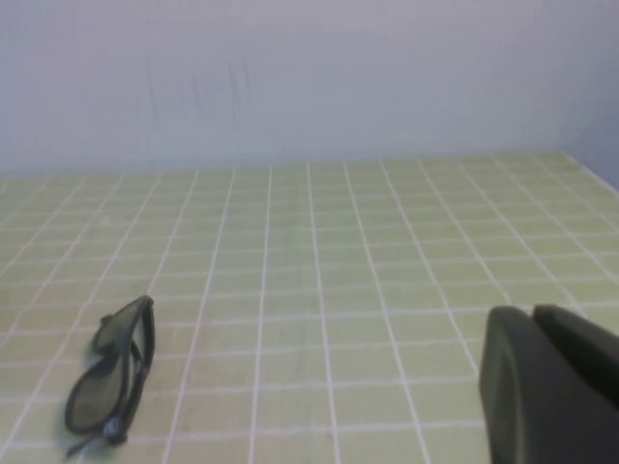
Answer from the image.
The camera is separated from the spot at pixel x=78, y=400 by 38 cm.
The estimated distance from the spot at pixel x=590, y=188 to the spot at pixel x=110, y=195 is 58 cm.
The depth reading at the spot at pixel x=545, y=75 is 75 cm.
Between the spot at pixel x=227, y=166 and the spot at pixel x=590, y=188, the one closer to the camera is the spot at pixel x=590, y=188.
